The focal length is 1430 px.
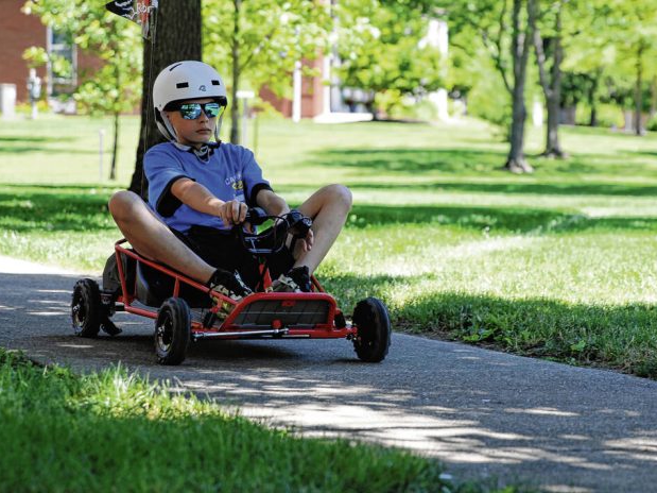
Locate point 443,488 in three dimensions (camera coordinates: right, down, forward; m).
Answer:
(0.34, 0.71, 4.21)

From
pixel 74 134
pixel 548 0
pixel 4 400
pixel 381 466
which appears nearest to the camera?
pixel 381 466

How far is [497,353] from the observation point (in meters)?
7.55

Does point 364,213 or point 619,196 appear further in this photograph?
point 619,196

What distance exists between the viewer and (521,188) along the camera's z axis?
31901mm

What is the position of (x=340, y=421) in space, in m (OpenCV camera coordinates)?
(0.04, 0.65, 5.34)

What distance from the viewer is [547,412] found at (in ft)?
18.7

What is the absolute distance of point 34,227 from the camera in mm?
15401

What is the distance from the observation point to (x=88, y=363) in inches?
262

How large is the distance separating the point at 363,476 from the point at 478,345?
3872 millimetres

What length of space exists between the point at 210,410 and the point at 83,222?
1127 centimetres

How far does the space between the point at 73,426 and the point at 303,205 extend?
3.03 meters

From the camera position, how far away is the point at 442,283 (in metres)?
10.3

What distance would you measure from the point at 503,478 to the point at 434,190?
84.6ft

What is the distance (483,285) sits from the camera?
33.7ft

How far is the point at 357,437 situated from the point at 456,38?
47520mm

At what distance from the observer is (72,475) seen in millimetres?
4114

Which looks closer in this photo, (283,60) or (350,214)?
(350,214)

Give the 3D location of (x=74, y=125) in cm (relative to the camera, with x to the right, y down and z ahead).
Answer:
(-935, -444, 5260)

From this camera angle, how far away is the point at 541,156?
152ft

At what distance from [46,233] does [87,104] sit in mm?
15403

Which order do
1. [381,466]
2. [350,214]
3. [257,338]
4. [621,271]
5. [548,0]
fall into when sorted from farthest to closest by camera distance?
[548,0] > [350,214] > [621,271] > [257,338] > [381,466]

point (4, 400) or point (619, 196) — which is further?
point (619, 196)
